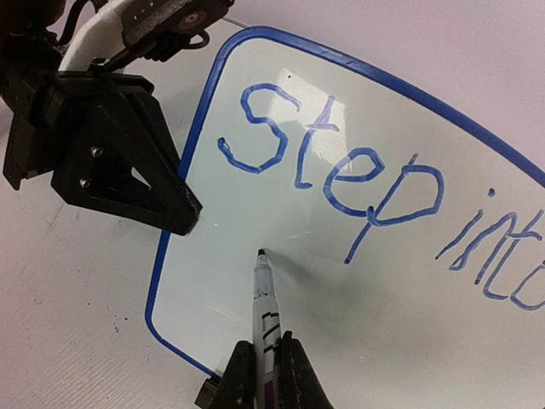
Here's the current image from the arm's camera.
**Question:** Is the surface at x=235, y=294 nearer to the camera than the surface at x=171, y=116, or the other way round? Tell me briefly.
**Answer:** The surface at x=235, y=294.

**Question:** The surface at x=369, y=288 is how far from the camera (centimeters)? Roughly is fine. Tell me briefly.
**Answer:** Approximately 13 centimetres.

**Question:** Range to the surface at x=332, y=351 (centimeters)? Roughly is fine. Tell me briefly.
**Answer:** 14 centimetres or so.

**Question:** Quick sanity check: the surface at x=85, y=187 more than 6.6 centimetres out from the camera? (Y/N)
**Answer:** Y

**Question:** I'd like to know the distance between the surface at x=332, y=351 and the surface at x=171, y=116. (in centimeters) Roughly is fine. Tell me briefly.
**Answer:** Around 34 centimetres.

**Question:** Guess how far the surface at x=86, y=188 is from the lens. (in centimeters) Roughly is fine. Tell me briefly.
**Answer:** Roughly 14 centimetres.

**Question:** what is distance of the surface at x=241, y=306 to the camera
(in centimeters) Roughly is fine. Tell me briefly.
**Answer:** About 15 centimetres from the camera.

